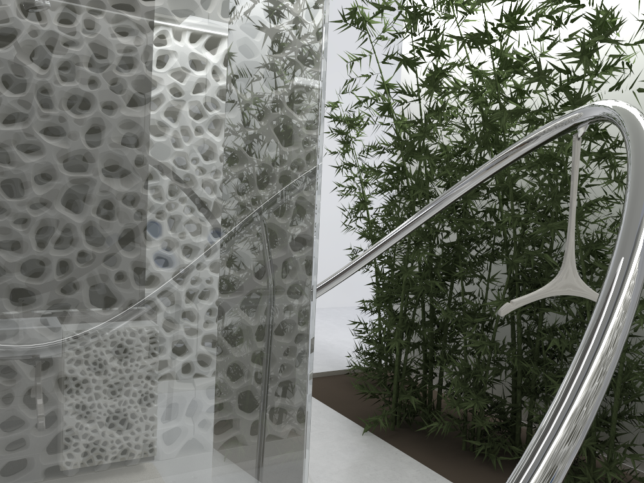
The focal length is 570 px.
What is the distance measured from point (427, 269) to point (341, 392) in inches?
65.2

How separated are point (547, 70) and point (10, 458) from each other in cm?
326

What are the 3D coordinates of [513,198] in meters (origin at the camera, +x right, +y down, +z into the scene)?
(1.27, -0.28, 3.80)

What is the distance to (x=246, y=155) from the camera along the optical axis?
1544 mm

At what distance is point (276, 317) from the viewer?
1.62 m

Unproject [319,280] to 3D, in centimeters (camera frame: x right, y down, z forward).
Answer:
(-4, 66, 974)

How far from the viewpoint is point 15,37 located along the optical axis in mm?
1257

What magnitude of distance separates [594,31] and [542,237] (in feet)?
4.13

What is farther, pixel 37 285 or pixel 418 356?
pixel 418 356

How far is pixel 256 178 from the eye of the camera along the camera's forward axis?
1.56 meters

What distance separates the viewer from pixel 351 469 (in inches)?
143

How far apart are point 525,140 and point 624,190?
2.38 meters

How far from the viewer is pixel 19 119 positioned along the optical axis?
1270mm

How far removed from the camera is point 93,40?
1.34 metres

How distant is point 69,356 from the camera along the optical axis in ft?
4.44

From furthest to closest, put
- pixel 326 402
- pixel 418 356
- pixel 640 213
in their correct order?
pixel 418 356 → pixel 326 402 → pixel 640 213

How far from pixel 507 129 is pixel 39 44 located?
140 inches

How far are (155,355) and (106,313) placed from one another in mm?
168

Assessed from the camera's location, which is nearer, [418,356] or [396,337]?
[396,337]

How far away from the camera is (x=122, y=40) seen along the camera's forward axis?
4.49ft

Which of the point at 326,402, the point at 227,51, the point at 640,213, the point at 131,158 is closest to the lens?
the point at 640,213

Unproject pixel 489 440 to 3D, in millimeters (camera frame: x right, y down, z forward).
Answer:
(1164, 1384, 3975)
